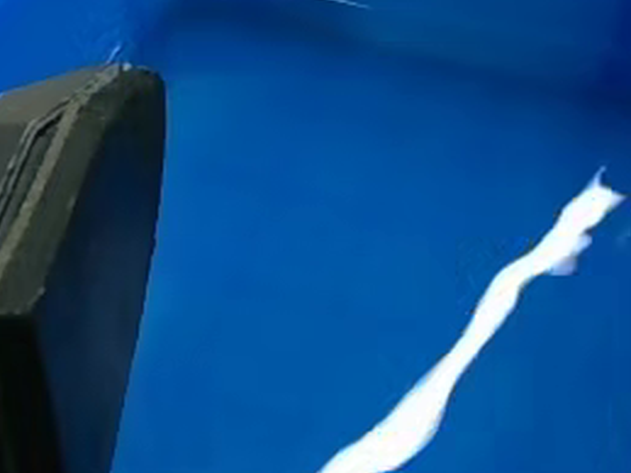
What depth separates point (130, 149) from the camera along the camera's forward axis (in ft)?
0.267

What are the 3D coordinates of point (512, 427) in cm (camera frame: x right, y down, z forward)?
(4.5, 4.4, 22.4)

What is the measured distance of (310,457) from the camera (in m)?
0.218

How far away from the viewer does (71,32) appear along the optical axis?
25.7 cm

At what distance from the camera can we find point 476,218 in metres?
0.257

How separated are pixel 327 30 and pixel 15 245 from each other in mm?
240

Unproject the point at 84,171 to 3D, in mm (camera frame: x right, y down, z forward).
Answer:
(-17, -5, 70)

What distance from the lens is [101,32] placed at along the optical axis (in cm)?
27.1

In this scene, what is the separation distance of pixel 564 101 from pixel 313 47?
7.8cm

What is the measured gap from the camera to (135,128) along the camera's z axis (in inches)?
3.28

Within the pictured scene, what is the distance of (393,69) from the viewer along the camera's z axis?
0.290m

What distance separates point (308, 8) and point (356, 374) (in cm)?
12.2

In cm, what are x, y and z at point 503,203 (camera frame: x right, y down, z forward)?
(5.1, -0.9, 26.0)

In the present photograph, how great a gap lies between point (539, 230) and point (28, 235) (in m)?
0.209

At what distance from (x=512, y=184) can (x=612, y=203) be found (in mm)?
29

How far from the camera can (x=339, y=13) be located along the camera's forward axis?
11.45 inches

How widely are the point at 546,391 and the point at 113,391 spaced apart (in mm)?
171

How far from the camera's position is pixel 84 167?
0.070m
